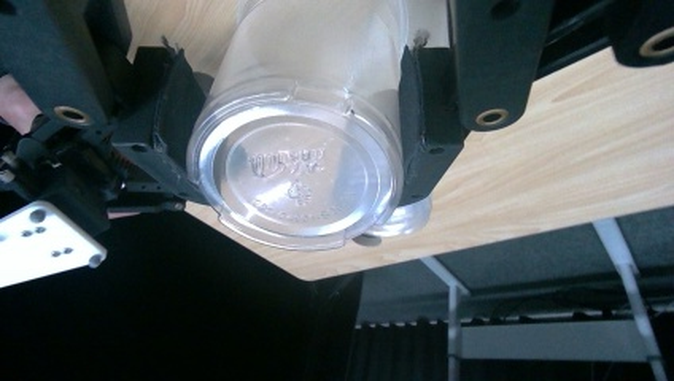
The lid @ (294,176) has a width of 5 cm.
